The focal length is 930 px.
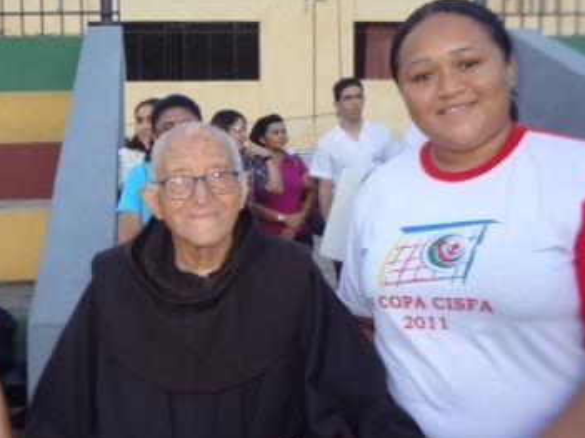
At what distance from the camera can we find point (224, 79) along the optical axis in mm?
23250

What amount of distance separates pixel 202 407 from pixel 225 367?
11 cm

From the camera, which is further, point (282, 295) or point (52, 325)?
point (52, 325)

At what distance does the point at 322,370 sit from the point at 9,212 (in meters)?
4.56

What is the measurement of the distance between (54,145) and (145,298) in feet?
16.2

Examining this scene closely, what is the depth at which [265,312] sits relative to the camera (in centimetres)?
216

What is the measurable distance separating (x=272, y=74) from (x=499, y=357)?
21.8 metres

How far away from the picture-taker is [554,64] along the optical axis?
663 cm

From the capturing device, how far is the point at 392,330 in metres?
2.16

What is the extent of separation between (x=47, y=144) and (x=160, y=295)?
497 centimetres

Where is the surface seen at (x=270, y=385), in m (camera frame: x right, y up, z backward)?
(-0.05, -0.39, -2.16)

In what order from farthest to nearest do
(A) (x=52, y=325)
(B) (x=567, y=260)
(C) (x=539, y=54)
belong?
(C) (x=539, y=54)
(A) (x=52, y=325)
(B) (x=567, y=260)

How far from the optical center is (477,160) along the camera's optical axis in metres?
2.11

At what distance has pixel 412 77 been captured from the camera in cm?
218

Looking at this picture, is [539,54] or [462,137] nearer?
[462,137]

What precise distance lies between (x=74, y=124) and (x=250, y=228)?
10.5 feet

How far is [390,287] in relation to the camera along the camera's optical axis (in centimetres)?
214

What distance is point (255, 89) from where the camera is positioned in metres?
23.3

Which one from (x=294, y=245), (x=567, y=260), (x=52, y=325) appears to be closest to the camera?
(x=567, y=260)

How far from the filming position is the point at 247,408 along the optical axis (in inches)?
84.8

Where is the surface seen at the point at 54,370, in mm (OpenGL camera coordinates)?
(-587, -374, -2242)

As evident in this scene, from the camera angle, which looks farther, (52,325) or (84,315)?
(52,325)

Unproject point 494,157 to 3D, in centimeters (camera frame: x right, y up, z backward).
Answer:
(45, 14, -210)
